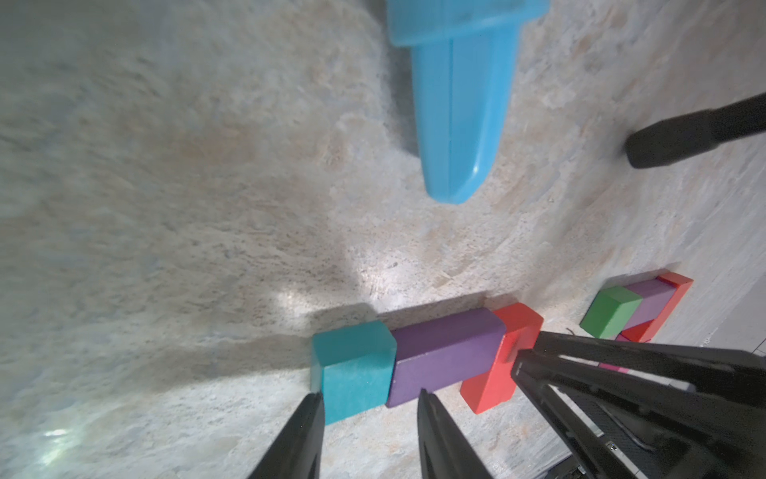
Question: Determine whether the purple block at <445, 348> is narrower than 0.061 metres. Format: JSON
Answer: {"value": true}

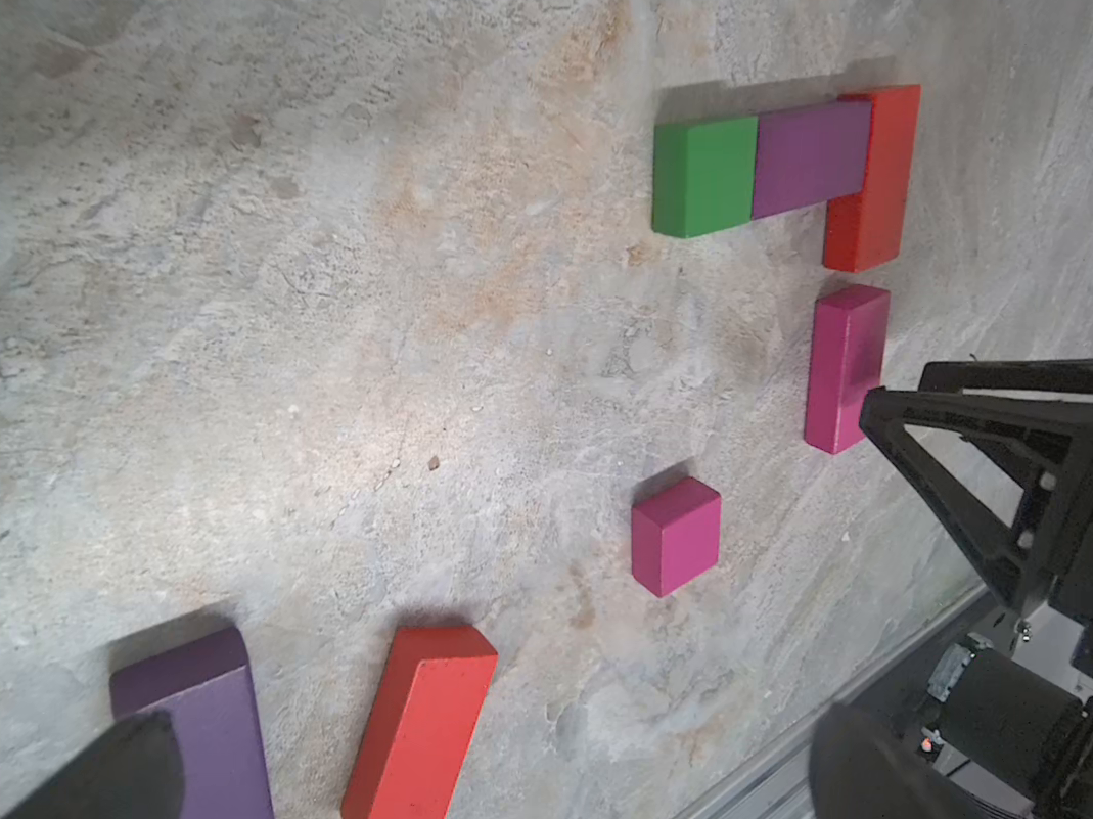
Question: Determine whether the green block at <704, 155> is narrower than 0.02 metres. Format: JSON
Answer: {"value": false}

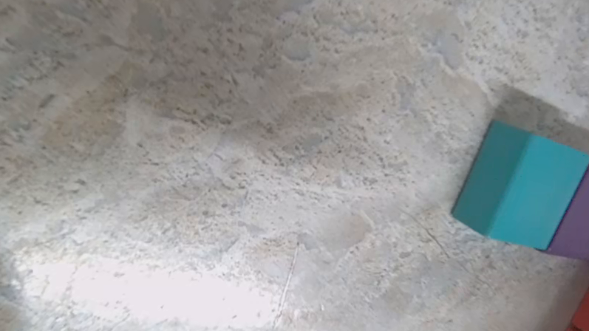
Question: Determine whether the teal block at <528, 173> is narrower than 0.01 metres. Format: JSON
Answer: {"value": false}

